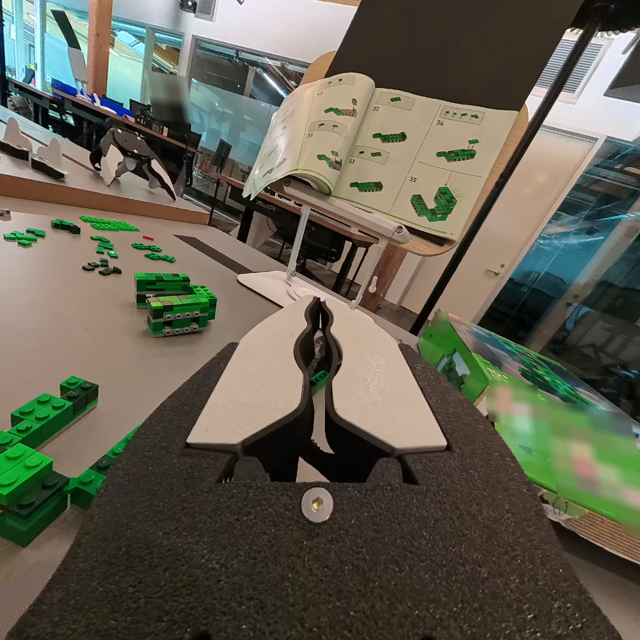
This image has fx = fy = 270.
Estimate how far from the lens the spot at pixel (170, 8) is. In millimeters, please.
4406 millimeters
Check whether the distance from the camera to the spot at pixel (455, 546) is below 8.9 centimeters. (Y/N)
Y
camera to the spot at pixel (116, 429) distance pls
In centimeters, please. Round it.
16 centimeters
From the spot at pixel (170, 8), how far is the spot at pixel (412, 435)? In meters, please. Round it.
7.16 meters
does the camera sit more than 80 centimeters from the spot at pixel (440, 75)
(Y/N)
N
